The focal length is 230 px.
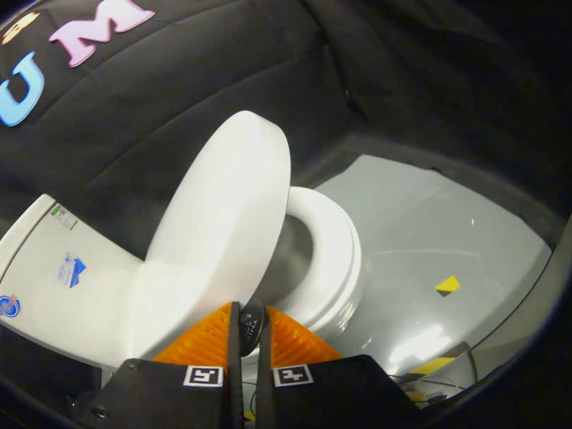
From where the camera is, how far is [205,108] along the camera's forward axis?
63.2 centimetres

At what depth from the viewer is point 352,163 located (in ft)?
2.685

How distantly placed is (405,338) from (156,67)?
0.989 metres

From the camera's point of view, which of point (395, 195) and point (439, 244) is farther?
point (395, 195)

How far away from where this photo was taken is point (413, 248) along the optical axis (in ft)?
1.439

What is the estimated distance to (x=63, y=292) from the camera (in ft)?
0.743

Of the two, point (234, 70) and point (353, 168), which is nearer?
point (234, 70)

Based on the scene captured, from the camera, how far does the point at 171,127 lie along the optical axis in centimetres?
63.1

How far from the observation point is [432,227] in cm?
44.3

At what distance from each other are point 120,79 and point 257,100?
1.543 feet

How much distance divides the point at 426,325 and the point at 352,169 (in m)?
0.589

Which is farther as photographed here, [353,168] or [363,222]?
[353,168]

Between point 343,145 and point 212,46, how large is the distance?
2.090 ft

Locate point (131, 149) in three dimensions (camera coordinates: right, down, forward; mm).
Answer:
(-512, -255, 623)

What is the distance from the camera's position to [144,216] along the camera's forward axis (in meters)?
0.794

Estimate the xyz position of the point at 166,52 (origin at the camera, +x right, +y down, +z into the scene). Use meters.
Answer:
(-0.338, -0.581, 0.466)

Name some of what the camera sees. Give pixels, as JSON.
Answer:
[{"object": "seat", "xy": [330, 258]}]

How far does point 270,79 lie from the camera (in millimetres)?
636
